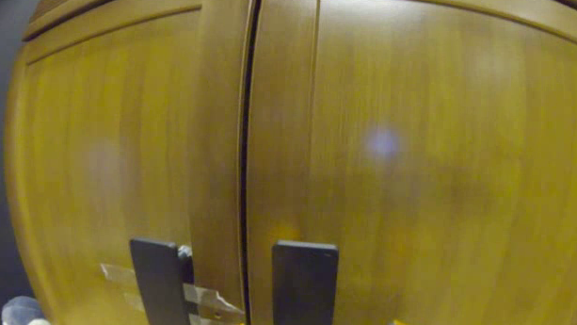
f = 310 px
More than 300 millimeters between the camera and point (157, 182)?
No
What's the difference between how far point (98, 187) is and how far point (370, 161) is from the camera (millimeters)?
About 33 millimeters
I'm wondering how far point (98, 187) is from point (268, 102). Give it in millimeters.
About 130 millimeters
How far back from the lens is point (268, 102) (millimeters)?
About 141 millimeters
